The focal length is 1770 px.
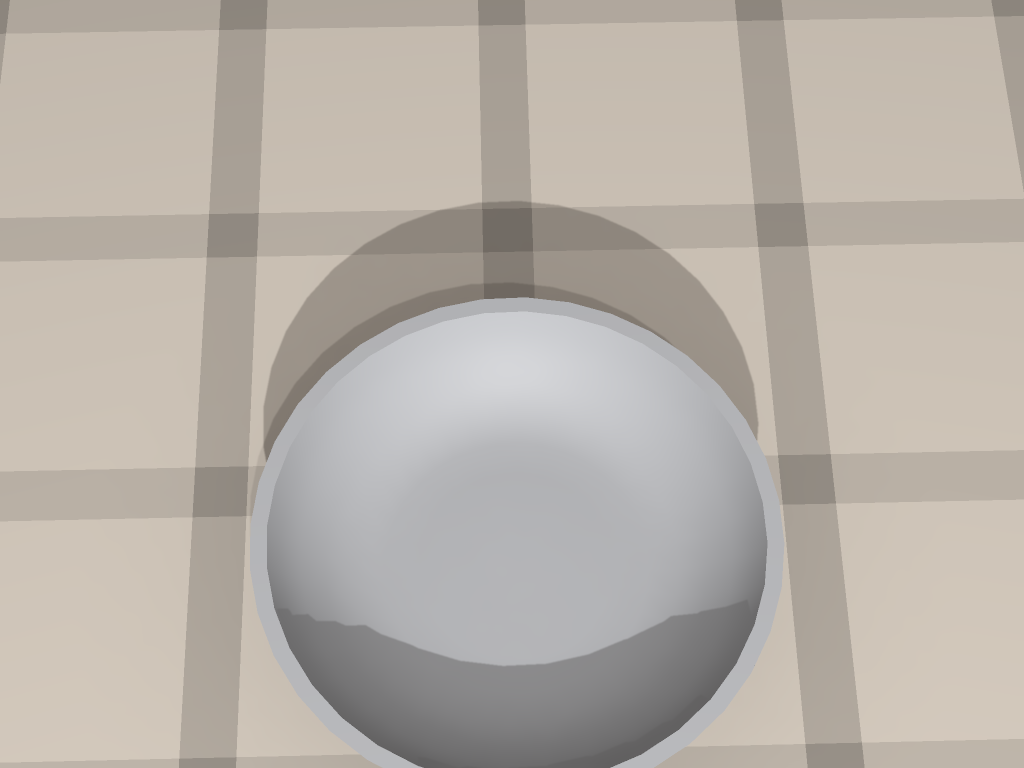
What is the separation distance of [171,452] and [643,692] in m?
0.10

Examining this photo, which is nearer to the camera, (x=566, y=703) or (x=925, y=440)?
(x=566, y=703)

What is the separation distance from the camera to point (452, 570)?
0.33m

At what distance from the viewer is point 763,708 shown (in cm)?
32.3

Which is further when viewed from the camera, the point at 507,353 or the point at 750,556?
the point at 507,353

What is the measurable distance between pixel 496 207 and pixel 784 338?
0.215 feet

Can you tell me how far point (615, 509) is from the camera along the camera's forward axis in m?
0.34

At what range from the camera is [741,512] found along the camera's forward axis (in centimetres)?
32.4

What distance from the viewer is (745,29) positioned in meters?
0.39

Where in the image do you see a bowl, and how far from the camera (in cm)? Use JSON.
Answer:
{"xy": [516, 543], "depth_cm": 33.2}

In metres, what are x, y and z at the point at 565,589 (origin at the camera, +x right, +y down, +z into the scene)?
(0.010, 0.038, 0.329)

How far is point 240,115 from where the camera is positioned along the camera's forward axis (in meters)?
0.38

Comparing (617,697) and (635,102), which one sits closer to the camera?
(617,697)

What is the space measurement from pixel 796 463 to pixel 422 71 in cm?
11.8

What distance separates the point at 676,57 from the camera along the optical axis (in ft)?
1.26

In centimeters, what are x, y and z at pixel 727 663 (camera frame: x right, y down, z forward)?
(3.8, 4.9, 30.9)

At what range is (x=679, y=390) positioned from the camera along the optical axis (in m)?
0.33

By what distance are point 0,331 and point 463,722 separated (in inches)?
4.90
